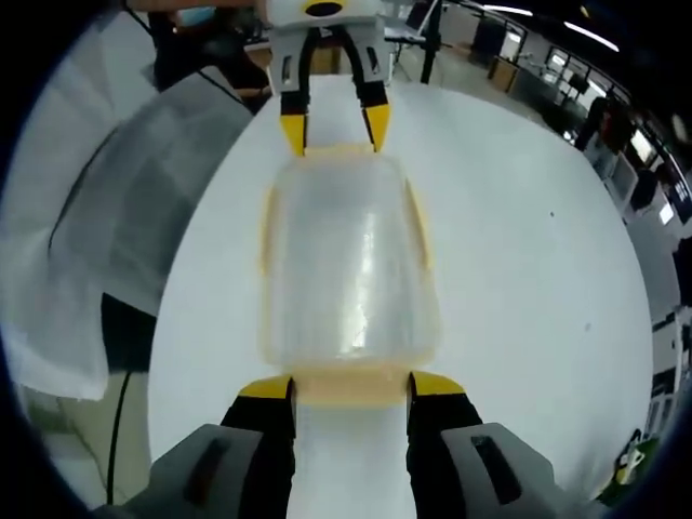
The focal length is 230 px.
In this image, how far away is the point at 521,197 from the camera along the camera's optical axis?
0.298 metres

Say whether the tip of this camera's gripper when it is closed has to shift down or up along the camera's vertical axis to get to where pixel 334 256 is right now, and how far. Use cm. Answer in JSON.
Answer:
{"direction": "up", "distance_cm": 6.3}

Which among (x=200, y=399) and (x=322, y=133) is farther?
(x=322, y=133)

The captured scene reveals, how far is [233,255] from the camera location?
23.8 cm

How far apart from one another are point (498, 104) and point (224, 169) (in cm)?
354.4

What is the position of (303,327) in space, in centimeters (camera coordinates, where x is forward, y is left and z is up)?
(17.3, 3.6, -4.8)

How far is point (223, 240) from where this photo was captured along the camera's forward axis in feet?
0.807

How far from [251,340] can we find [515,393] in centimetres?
28.5

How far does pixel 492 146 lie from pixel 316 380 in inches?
20.07

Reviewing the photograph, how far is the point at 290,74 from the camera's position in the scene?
138mm

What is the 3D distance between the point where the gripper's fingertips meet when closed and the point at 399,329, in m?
0.053

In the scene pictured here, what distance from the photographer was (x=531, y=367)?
7.20 inches

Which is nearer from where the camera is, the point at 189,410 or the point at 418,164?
the point at 189,410

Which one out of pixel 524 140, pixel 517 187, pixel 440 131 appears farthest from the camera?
pixel 524 140

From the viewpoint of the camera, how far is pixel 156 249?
0.225 metres

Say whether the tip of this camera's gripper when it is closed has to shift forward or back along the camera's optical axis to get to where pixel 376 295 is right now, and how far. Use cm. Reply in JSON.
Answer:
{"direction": "forward", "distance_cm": 5.7}

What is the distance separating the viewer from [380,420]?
0.555 feet

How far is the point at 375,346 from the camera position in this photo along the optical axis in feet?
0.542

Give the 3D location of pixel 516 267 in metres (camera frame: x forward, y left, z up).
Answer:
(0.238, -0.216, -0.003)

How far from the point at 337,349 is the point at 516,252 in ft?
0.856

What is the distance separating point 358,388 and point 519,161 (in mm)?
519

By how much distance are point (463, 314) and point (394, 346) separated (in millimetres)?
97

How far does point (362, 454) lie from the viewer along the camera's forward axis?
15.3 cm

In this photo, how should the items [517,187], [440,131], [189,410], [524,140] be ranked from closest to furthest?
[189,410], [517,187], [440,131], [524,140]

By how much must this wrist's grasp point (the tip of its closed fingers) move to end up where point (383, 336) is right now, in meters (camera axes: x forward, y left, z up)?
(0.041, -0.015, 0.001)

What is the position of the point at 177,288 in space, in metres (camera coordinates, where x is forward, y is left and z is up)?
(0.217, 0.204, -0.027)

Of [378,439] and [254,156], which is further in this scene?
[254,156]
